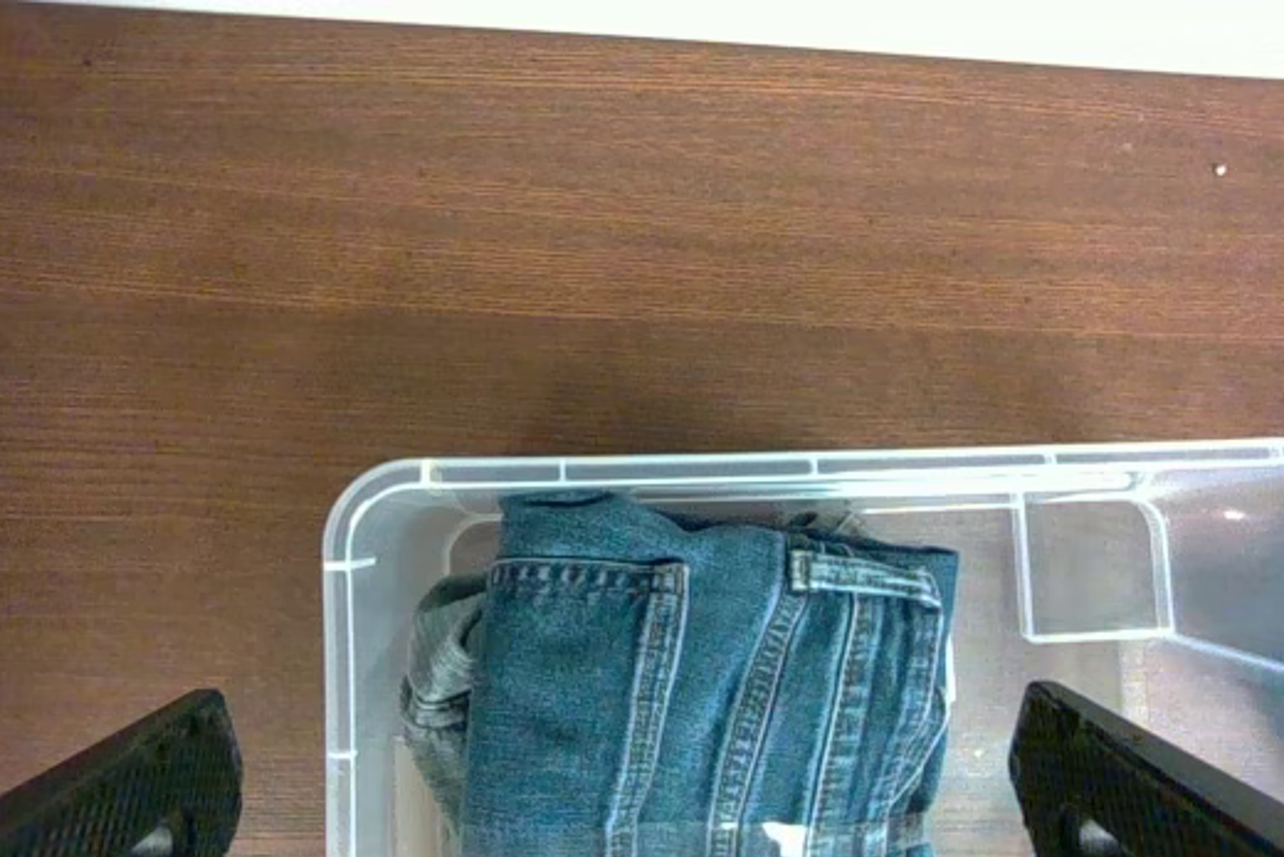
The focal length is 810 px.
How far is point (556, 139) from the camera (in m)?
0.406
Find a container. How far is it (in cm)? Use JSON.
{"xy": [1191, 571], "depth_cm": 40.8}
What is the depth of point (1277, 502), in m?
0.412
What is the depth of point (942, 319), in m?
0.412
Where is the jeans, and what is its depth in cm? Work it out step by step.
Location: (697, 724)
Edges: (408, 687), (944, 693)
Size in pixels = sqrt((944 - 408)^2 + (693 - 687)^2) = 536 px
Actual size ≈ 19.3 cm
Distance from the camera = focal length * actual size / size in pixels = 810 * 19.3 / 536 = 29.2 cm
